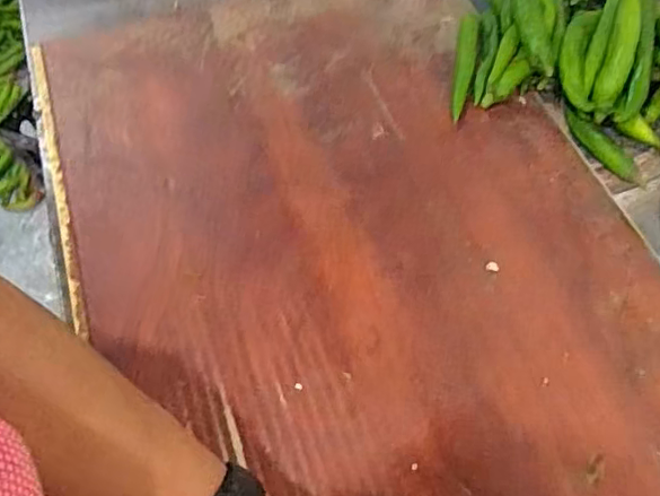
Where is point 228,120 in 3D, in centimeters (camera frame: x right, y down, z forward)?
(-8.6, -11.1, 59.6)

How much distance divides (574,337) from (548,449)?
8.2 cm

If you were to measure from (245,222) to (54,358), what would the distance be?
0.828 feet

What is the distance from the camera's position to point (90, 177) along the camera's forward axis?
58.2cm

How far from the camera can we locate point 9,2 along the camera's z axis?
183.4cm

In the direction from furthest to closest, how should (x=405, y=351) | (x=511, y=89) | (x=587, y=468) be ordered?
(x=511, y=89)
(x=405, y=351)
(x=587, y=468)

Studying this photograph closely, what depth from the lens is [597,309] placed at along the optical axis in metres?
0.461

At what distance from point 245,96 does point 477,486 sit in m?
0.384

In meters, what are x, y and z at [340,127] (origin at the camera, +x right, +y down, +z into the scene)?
(0.010, -0.105, 0.584)

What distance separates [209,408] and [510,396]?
194mm

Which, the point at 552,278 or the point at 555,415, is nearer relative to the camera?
the point at 555,415

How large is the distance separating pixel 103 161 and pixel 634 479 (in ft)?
1.557

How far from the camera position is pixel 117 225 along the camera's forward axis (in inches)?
21.33

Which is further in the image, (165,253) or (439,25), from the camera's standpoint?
(439,25)

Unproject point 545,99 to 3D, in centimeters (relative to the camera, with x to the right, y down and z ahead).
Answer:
(19.5, -13.4, 58.8)

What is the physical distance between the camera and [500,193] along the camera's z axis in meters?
0.526

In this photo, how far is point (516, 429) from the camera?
416 mm

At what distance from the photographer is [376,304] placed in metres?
0.477

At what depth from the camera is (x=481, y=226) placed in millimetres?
506

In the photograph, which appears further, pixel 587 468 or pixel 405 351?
pixel 405 351

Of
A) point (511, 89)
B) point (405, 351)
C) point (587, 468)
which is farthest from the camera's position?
point (511, 89)

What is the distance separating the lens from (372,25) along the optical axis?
65.0 centimetres

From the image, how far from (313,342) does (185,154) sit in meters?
0.215
